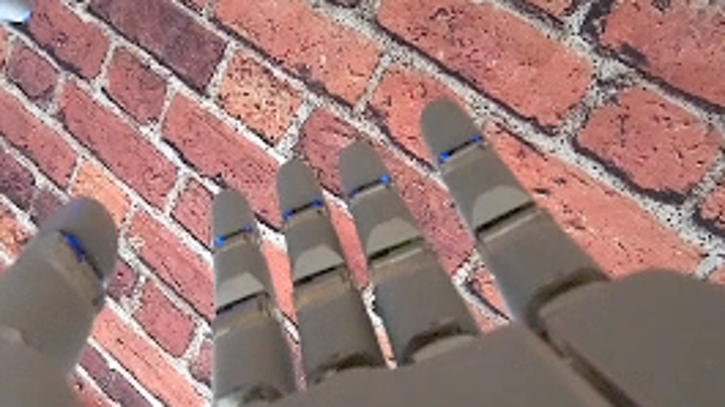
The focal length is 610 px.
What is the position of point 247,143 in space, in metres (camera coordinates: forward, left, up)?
(0.604, 0.118, 0.055)

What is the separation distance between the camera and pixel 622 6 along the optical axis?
0.497m

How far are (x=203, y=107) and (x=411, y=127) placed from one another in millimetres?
218

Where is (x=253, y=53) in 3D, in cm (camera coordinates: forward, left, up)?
(59.1, 11.0, 13.5)

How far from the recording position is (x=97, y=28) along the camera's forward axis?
0.650m

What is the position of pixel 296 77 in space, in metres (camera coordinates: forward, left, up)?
(0.578, 0.066, 0.109)

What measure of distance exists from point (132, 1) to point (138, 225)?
0.749 ft

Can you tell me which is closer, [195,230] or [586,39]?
[586,39]

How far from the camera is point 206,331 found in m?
0.653

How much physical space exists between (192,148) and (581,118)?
36.3 centimetres

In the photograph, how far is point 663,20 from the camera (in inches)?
19.36

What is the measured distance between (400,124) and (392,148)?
2.1cm

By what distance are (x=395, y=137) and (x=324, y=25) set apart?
0.379 feet

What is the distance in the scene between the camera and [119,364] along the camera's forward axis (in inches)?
27.96

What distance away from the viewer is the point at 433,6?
53.3 centimetres

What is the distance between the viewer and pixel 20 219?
73.3cm

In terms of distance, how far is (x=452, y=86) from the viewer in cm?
53.6

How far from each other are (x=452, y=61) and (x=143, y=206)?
36.1 cm

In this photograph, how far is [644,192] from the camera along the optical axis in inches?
19.81
